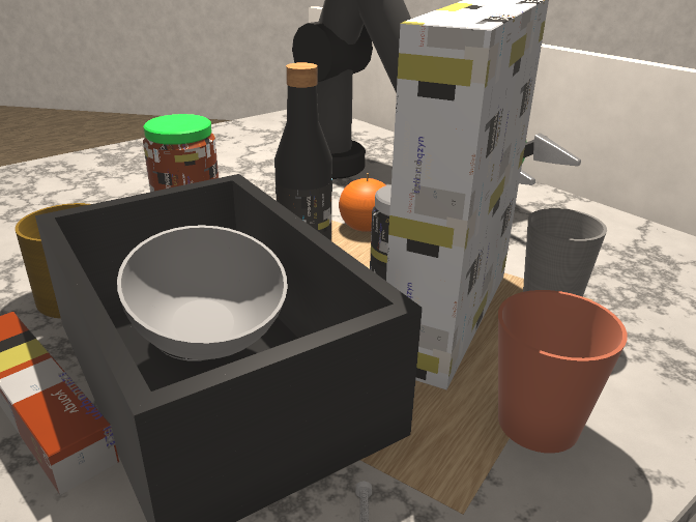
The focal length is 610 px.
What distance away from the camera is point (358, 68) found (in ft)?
3.05

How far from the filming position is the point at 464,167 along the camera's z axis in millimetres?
435

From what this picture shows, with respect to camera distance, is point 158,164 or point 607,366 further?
point 158,164

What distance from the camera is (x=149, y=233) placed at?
0.60 m

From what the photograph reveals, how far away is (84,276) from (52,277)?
0.13 meters

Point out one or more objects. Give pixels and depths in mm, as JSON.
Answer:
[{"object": "cup", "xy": [548, 382], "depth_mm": 428}, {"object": "bottle", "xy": [305, 153], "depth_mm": 606}, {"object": "box", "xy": [459, 165], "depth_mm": 436}]

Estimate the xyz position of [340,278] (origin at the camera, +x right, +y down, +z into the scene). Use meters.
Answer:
(-0.006, 0.013, 0.485)

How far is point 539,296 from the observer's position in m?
0.49

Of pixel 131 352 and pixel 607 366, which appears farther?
pixel 131 352

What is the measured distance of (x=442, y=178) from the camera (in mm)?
446

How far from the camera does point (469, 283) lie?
1.692ft

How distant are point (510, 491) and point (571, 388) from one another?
0.282 feet

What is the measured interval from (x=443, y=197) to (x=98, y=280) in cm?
34.7

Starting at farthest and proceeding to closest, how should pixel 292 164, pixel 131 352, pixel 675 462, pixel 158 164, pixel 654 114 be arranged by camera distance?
1. pixel 654 114
2. pixel 158 164
3. pixel 292 164
4. pixel 131 352
5. pixel 675 462

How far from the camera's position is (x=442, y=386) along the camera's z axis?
1.741ft

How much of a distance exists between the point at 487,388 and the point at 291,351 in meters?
0.23

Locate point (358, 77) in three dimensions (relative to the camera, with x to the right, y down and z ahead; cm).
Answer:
(2.1, -36.2, 120.7)

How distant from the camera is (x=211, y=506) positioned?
1.284 feet
